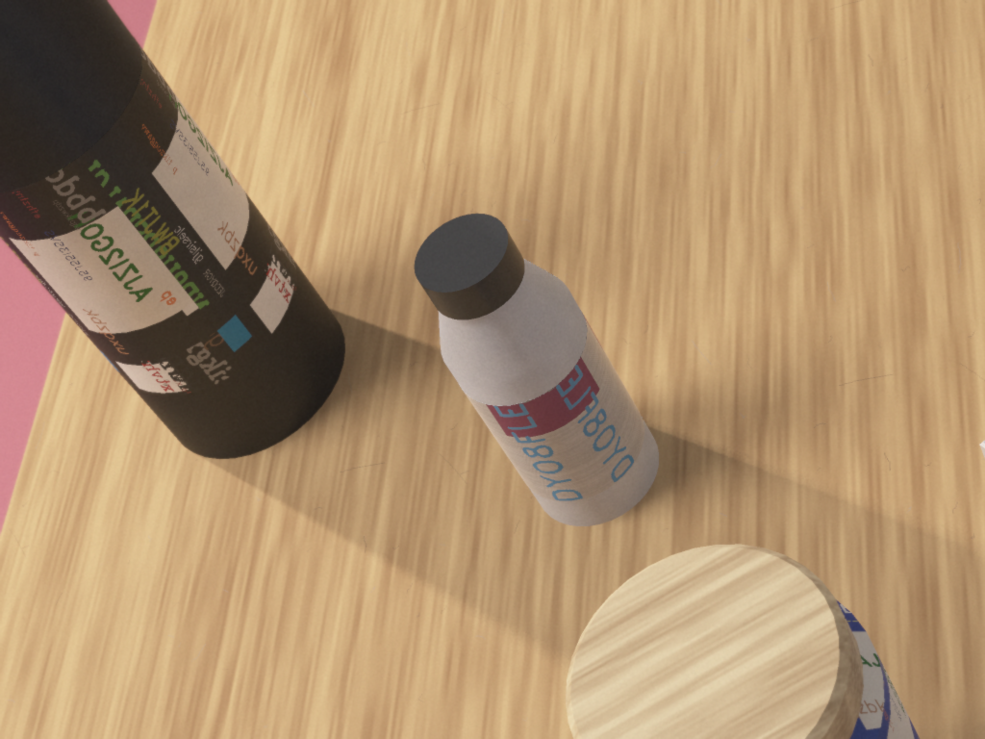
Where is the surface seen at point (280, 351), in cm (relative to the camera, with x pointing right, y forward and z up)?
(-7.6, 69.7, 0.6)

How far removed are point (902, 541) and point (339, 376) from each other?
234mm

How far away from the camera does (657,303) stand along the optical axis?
0.686 metres

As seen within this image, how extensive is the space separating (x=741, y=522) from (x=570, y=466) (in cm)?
5.7

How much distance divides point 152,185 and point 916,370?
9.99 inches

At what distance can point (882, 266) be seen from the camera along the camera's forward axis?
65.5 cm

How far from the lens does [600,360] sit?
0.603 m

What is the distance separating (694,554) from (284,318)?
0.278 meters

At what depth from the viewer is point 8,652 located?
2.320 feet

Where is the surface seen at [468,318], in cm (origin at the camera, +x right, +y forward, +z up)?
(-0.7, 57.0, 1.5)

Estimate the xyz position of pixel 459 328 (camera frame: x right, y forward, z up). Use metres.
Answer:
(-0.010, 0.576, 0.012)

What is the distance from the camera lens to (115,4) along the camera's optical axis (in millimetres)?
2519

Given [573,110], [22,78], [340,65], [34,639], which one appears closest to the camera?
[22,78]

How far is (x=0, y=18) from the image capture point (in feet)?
1.912

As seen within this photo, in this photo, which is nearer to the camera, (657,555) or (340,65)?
(657,555)

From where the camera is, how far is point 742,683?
0.427m

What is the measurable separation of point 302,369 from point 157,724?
0.137 metres

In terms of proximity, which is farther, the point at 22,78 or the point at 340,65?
the point at 340,65

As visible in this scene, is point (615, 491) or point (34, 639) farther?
point (34, 639)

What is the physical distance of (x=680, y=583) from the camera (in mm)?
450

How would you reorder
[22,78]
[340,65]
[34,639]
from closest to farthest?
[22,78] → [34,639] → [340,65]

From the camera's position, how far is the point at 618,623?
45.0 cm

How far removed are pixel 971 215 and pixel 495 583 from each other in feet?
0.661
